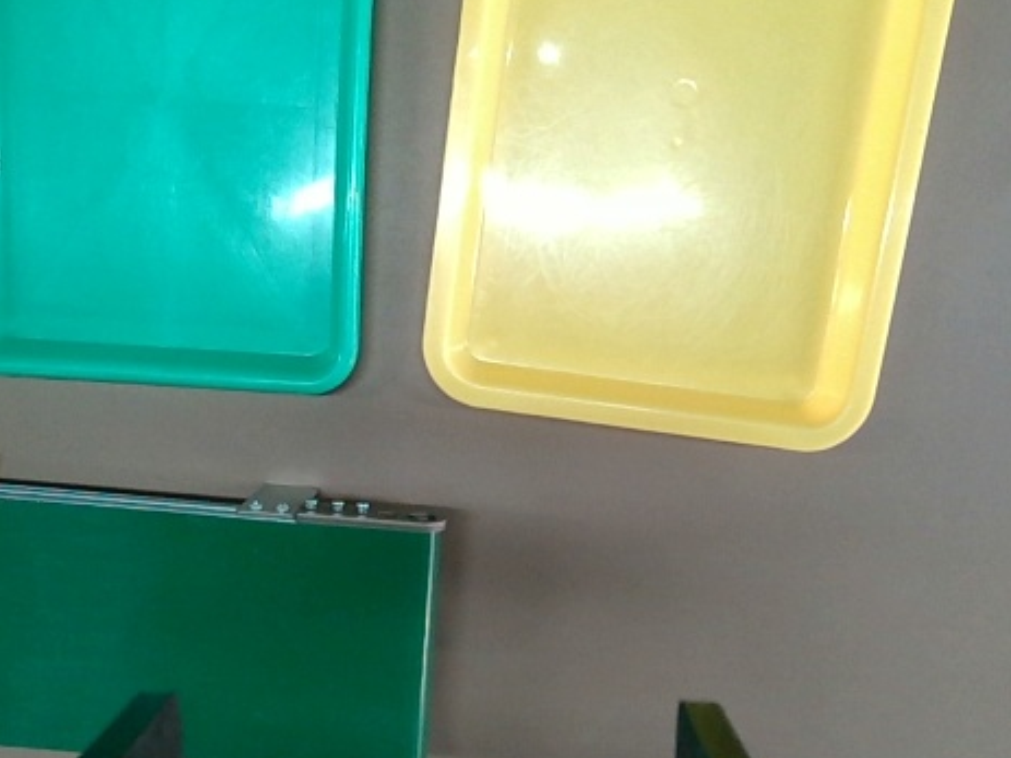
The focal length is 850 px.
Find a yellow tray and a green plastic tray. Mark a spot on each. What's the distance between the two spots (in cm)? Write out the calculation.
Yellow tray: at (697, 79), depth ≈ 49.1 cm
Green plastic tray: at (149, 46), depth ≈ 49.7 cm
Gap in the image plane ≈ 32.4 cm
Depth gap = 49.7 − 49.1 = 0.6 cm
Straight-line distance = √(gap in the image plane² + depth gap²) = √(32.4² + 0.6²) = 32.4 cm
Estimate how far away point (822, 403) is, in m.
0.507
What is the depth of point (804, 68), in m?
0.488
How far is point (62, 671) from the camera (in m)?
0.483
